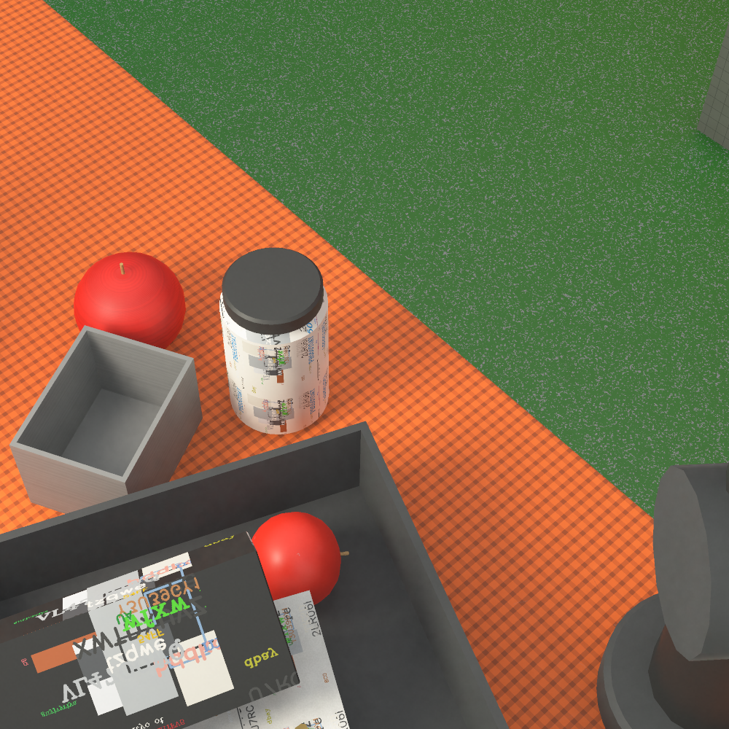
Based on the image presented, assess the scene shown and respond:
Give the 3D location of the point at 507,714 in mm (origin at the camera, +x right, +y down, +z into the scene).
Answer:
(92, 225, 819)

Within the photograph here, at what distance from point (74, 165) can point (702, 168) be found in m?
1.530

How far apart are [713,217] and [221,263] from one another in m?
1.447

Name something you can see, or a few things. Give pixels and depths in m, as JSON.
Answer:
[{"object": "jar", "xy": [275, 340], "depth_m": 0.853}]

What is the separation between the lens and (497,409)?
0.963 metres

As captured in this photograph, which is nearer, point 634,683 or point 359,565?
point 634,683

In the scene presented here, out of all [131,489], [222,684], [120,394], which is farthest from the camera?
[120,394]

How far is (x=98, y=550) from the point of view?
85.5 centimetres

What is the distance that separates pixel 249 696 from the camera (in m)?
0.733

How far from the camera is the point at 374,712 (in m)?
0.815

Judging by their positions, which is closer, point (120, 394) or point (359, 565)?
point (359, 565)

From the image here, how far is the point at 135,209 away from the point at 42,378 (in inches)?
7.35

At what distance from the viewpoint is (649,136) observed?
240.0 cm

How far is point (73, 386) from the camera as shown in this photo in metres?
0.915

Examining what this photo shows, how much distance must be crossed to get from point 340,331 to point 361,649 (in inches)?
10.71

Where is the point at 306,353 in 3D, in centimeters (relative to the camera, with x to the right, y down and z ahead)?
(-4.0, -0.7, 87.4)

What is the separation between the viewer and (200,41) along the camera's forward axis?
254.6 centimetres

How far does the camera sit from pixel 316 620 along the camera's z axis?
0.785 metres
